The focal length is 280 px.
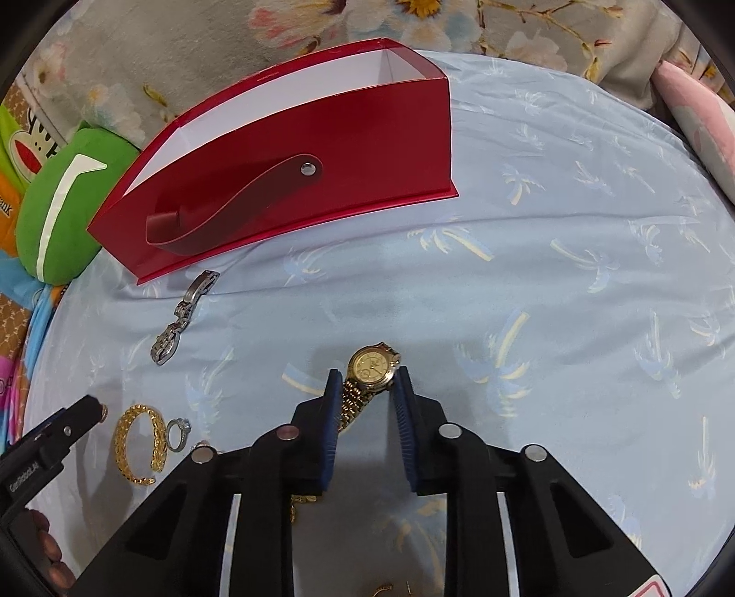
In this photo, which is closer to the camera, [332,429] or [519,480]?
[519,480]

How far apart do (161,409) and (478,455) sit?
18.6cm

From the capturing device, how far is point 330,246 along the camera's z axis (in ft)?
0.61

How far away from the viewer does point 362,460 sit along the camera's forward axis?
0.11 metres

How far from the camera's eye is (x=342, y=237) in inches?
7.40

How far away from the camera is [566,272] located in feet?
0.46

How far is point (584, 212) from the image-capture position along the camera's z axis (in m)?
0.16

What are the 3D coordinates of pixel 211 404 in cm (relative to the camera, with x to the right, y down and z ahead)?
(-9.1, 5.5, 13.9)

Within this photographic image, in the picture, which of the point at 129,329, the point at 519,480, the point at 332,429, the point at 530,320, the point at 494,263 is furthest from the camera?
the point at 129,329

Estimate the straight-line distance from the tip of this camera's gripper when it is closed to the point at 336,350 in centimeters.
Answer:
2.8

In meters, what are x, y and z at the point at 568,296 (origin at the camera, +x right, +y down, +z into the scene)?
(0.110, -0.007, 0.131)

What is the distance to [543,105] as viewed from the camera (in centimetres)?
25.2

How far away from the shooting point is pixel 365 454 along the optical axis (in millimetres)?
113

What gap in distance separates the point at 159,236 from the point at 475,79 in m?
0.42

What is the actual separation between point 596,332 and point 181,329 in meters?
0.27

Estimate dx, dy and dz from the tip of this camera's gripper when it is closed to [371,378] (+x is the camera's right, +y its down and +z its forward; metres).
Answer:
(0.000, -0.006, -0.006)

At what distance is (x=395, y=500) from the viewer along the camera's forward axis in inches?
3.89

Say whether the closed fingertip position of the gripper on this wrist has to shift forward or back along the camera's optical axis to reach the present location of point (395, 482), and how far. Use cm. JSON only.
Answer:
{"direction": "back", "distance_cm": 2.6}

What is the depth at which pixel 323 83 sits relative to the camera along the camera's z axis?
0.943 ft

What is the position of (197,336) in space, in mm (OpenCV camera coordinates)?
(-117, 19, 168)

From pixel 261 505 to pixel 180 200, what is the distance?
8.11 inches

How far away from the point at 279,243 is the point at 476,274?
138 millimetres

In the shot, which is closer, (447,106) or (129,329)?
(447,106)

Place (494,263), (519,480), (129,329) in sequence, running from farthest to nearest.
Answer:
(129,329) > (494,263) > (519,480)

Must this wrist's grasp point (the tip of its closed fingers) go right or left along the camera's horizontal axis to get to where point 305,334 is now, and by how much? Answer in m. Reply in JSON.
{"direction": "left", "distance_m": 0.036}

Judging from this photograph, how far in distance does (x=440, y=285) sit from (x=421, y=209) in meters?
0.07
